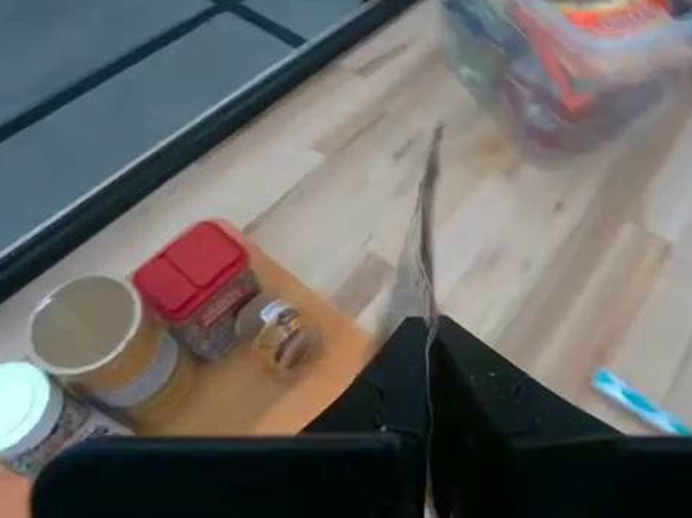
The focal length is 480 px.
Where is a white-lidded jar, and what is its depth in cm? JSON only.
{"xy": [17, 420], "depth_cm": 22.8}
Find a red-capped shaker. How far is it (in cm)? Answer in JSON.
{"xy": [195, 282], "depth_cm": 29.9}
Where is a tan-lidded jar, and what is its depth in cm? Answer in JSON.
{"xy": [109, 352], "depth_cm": 24.8}
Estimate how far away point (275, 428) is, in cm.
33.3
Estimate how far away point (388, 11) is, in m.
0.599
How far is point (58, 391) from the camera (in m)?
0.242
